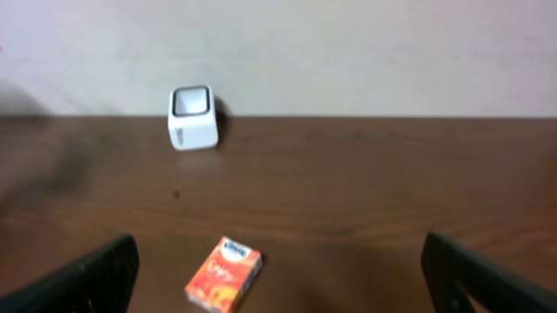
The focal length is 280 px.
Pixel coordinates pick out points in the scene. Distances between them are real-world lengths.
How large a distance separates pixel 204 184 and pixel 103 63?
396 millimetres

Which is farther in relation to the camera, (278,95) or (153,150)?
(278,95)

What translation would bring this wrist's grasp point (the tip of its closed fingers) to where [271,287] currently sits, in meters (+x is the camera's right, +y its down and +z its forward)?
(-0.004, 0.109, 0.213)

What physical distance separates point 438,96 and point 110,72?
0.702 m

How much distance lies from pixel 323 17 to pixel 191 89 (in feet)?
0.933

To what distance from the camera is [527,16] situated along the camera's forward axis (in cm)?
46.8

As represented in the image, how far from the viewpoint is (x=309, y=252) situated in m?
0.341

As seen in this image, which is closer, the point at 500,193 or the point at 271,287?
the point at 271,287

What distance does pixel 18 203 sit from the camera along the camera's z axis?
443 mm

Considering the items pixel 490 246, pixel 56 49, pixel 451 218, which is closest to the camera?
pixel 490 246

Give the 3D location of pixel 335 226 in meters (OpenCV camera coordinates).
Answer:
(0.078, 0.094, 0.372)

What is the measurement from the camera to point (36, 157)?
0.547 metres

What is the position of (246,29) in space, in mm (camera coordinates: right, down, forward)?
(-56, -241, 540)

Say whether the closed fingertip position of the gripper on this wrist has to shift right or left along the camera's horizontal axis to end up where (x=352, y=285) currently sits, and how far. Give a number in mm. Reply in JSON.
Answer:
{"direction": "right", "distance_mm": 83}

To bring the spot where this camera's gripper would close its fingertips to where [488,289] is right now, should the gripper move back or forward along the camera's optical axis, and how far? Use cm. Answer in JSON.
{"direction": "back", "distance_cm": 2.9}

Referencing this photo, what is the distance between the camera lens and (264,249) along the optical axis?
34.8 cm

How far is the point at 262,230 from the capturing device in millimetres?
373

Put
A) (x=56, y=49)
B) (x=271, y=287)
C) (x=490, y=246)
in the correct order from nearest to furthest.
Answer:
(x=271, y=287)
(x=490, y=246)
(x=56, y=49)

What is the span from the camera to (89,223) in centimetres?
39.9

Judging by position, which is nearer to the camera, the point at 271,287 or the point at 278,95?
the point at 271,287

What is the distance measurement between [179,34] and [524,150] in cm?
66.7

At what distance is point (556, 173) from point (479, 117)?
0.184m

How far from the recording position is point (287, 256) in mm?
338

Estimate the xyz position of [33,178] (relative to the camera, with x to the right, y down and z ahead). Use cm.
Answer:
(-42.7, 4.1, 49.2)

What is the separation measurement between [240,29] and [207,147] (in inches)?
9.28

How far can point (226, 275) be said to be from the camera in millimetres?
292

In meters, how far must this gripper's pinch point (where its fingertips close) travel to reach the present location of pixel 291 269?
0.250
